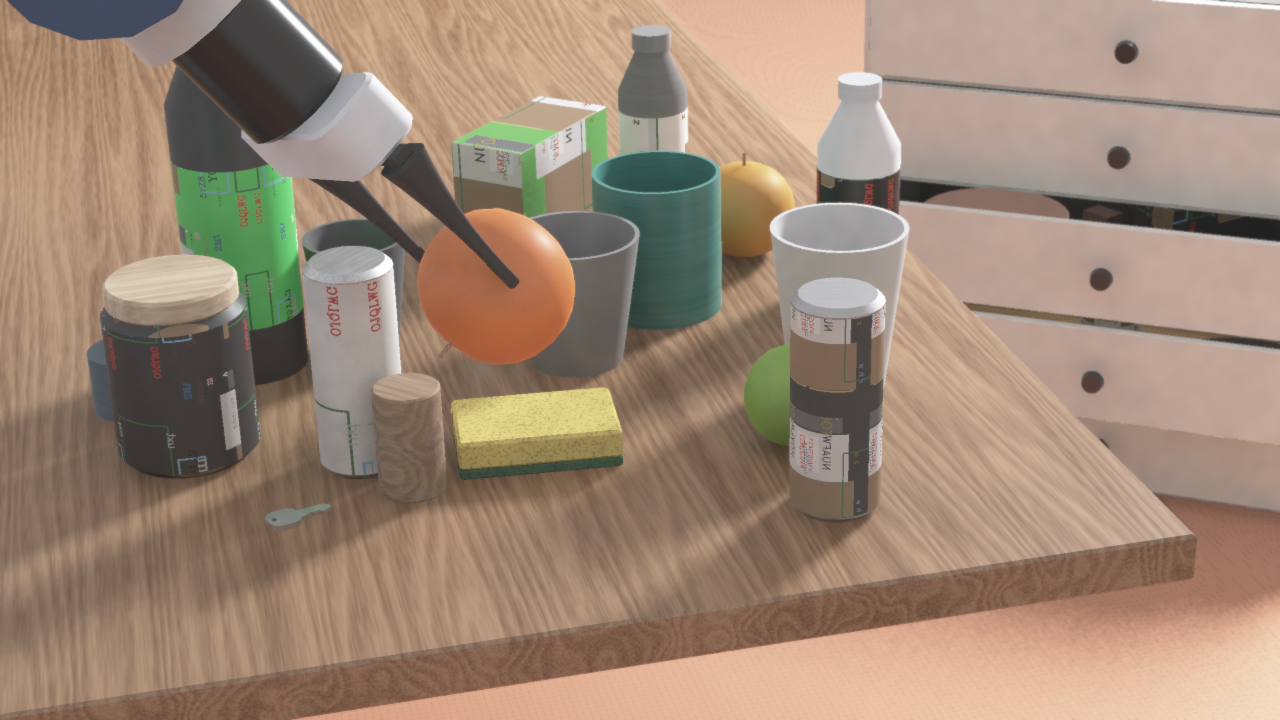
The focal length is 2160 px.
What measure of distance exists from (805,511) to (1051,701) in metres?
1.152

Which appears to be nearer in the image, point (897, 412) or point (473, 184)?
point (897, 412)

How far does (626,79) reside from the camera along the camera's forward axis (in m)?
1.644

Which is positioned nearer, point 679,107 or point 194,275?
point 194,275

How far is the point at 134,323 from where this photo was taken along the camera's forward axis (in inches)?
50.05

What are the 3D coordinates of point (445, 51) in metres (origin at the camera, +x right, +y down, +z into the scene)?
(-0.192, -0.305, 2.135)

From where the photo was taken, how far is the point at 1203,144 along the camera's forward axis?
2512 mm

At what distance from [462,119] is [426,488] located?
725 mm

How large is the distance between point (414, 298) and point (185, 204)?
0.223 metres

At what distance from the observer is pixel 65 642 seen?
1145mm

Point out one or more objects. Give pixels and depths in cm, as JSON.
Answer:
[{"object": "key", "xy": [293, 516], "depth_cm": 125.9}, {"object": "mug", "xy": [667, 233], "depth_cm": 147.1}]

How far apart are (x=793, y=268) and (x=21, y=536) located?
0.491 meters

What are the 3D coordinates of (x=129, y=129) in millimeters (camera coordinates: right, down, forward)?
(-458, -207, 1934)

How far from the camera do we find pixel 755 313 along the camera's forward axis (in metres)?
1.522

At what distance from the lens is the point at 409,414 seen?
125.2 centimetres

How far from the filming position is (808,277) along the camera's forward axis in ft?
4.402

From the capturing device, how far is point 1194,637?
2.416m

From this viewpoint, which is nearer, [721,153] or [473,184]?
[473,184]
